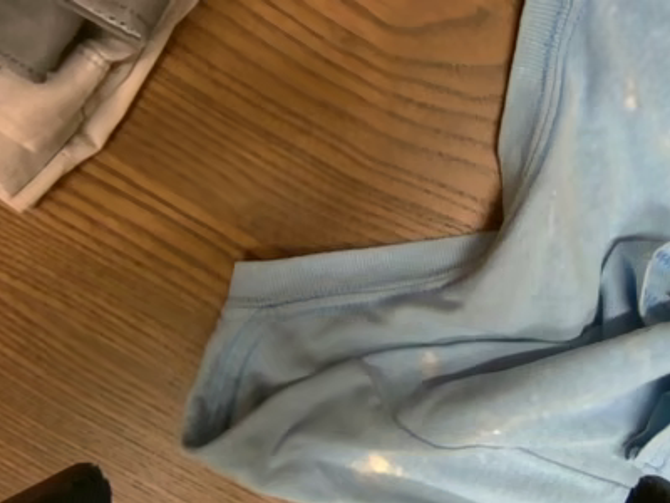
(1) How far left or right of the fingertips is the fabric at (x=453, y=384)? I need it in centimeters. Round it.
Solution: right 4 cm
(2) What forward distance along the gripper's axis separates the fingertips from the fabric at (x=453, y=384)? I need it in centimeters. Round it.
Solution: 12 cm
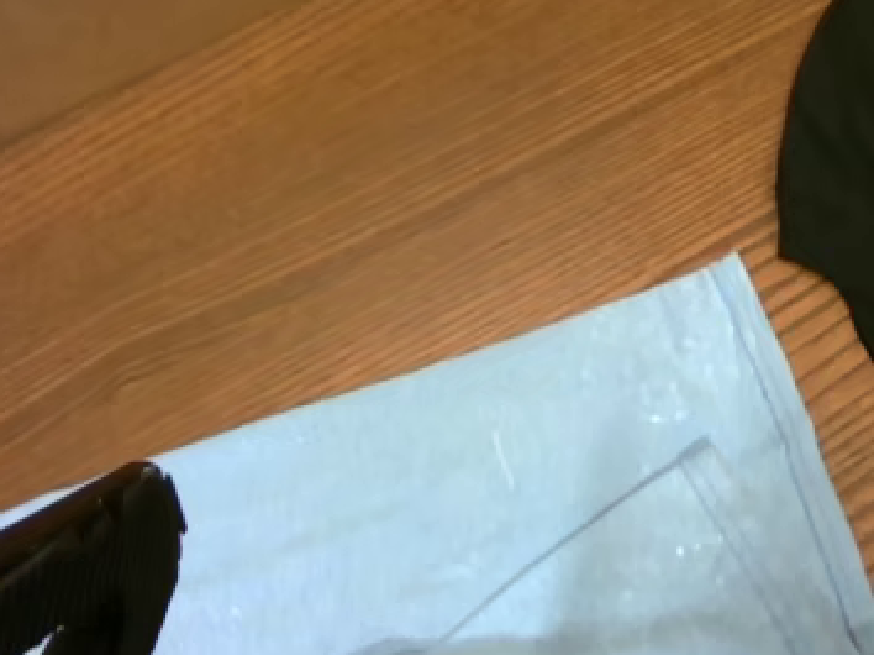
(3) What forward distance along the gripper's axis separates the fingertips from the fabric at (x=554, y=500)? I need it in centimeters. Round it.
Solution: 18 cm
